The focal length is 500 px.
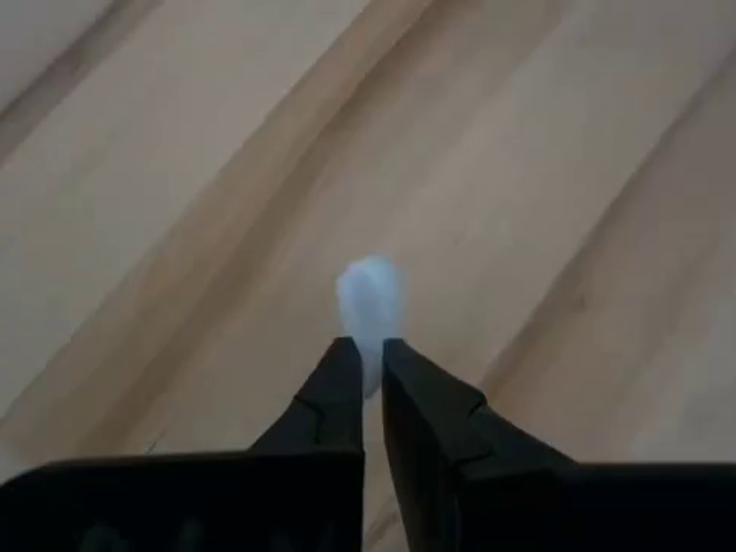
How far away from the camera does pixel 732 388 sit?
6.13 inches

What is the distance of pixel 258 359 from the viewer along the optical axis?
0.434 ft

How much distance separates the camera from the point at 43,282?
0.12 metres

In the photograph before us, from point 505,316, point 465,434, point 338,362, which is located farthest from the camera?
point 505,316

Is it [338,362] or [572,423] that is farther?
[572,423]

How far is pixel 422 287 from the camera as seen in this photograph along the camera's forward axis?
0.14m

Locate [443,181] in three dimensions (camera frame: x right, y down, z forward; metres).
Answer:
(0.022, -0.027, 0.145)

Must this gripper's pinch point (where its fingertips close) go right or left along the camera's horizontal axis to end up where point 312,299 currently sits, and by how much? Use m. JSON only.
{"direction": "left", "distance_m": 0.020}

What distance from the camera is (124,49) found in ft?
0.44

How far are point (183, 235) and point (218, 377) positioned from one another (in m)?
0.04

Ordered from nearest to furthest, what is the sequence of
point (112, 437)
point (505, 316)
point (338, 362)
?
point (338, 362) < point (112, 437) < point (505, 316)

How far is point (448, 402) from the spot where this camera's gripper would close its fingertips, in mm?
33

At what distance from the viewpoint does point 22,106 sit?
0.417 feet

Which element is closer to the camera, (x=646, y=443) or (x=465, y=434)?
(x=465, y=434)

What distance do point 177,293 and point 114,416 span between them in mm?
35

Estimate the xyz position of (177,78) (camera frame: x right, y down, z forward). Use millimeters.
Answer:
(-53, -54, 135)

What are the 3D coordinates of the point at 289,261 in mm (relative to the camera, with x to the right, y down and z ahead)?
(-22, -4, 136)

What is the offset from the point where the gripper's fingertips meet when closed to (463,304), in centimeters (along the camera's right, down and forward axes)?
(2.3, -1.2, 3.4)

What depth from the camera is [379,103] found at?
144 mm

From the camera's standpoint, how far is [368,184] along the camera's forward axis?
0.464 feet

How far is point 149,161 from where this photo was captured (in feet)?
0.43

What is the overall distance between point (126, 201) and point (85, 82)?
1.37 inches

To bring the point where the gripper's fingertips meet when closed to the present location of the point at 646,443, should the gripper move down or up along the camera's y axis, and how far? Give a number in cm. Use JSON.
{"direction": "down", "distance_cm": 3.0}

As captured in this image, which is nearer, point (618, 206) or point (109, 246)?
point (109, 246)

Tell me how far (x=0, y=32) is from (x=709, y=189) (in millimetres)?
211

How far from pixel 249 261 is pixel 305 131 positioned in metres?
0.04

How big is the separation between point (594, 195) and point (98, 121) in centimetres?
14.4
